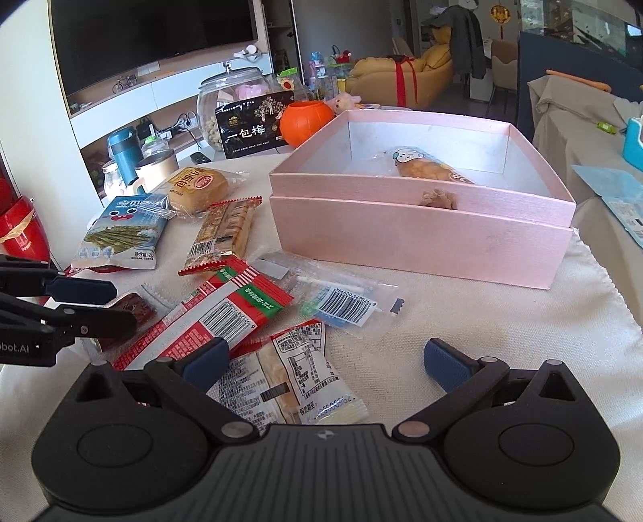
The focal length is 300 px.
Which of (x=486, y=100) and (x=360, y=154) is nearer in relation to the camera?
(x=360, y=154)

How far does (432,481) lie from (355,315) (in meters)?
0.13

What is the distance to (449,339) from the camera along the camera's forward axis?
0.15 m

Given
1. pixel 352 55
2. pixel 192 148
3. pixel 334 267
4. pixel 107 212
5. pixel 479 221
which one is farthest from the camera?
pixel 352 55

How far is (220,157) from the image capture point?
838mm

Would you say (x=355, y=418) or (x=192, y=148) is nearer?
(x=355, y=418)

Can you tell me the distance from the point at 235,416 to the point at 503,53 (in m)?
3.25

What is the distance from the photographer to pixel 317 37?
2711 millimetres

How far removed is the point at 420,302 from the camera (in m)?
0.17

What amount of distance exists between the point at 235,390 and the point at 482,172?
0.33m

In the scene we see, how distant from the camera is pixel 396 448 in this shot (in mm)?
50

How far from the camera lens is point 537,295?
6.37 inches

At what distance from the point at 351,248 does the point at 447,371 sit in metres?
0.11

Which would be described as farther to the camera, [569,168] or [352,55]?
[352,55]

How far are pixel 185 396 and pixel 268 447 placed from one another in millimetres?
29

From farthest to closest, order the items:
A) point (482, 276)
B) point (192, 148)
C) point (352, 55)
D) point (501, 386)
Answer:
point (352, 55) → point (192, 148) → point (482, 276) → point (501, 386)

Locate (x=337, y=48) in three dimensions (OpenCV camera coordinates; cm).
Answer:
(15.5, -284.9, 306.0)

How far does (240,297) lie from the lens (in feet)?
0.59

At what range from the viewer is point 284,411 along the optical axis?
0.12m

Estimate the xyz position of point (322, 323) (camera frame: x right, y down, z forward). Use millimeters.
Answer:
(-2, 30, 169)

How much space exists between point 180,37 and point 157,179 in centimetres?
186.7

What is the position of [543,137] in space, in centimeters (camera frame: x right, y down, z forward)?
(111.3, -68.1, 112.0)

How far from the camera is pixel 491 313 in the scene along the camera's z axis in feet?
0.52
